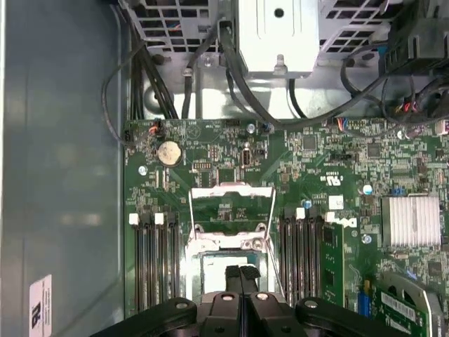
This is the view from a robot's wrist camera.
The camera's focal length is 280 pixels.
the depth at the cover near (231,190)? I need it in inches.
9 in.
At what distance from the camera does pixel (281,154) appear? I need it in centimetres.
25 cm.
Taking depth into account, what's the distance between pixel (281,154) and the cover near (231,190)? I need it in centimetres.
5 cm.
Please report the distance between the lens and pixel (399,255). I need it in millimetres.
241 mm.
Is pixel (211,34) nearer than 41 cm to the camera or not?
Yes.
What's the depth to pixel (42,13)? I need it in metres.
0.13 m.
